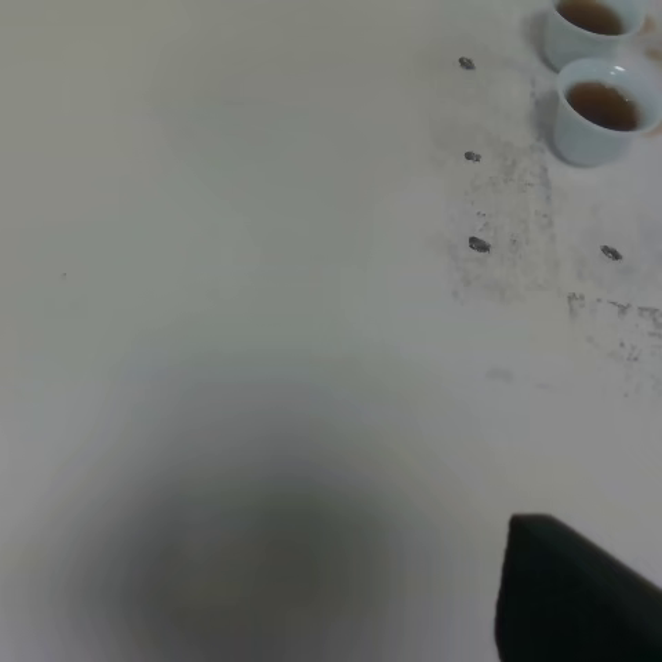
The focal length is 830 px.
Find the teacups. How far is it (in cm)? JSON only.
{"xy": [604, 106], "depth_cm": 48.4}
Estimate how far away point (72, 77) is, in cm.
48.3
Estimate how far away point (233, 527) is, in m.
0.35
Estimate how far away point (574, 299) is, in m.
0.43
